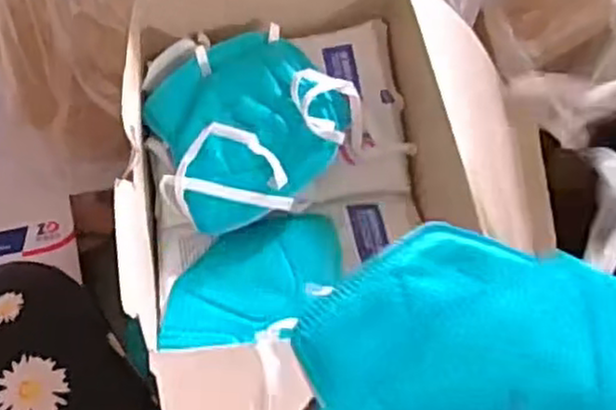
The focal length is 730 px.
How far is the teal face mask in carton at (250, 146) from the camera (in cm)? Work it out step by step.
Opposite edges: (142, 120), (356, 120)
Physical span: about 14.9 cm
Span in pixels = 356 - 142 = 214 px
Distance = focal length * physical span / span in pixels = 730 * 14.9 / 214 = 50.8 cm
